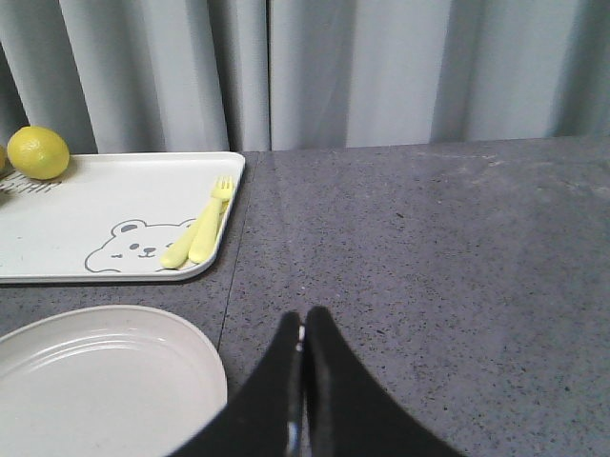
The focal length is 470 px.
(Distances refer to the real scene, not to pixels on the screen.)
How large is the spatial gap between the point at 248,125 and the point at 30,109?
30.2 centimetres

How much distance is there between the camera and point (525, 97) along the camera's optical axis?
0.655 meters

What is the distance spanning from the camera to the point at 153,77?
2.120 ft

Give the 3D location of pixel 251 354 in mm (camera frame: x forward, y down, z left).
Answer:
(351, 103, 38)

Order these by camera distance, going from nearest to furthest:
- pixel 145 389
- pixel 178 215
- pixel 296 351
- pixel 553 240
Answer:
pixel 296 351, pixel 145 389, pixel 553 240, pixel 178 215

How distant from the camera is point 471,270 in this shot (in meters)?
0.424

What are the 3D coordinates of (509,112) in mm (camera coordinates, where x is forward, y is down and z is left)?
(670, -148, -294)

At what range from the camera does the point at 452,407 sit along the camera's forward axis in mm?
305

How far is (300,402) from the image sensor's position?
0.079 m

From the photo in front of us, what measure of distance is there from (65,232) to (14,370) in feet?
0.640

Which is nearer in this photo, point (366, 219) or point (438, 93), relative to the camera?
point (366, 219)

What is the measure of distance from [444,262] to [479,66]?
0.343 metres

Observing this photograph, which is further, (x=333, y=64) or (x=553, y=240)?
(x=333, y=64)

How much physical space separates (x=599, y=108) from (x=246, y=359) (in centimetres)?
62.8

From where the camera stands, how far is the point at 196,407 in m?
0.305

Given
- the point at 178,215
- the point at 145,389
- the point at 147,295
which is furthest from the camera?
the point at 178,215

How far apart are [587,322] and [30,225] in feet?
1.779

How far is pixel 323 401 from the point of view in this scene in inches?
3.01

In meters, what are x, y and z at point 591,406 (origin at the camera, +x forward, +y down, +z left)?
(0.302, 0.121, -0.185)

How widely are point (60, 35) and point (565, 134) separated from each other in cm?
71.7

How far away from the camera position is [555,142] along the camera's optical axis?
65.8 centimetres

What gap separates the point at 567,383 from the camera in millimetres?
317

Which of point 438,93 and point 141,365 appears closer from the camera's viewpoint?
point 141,365
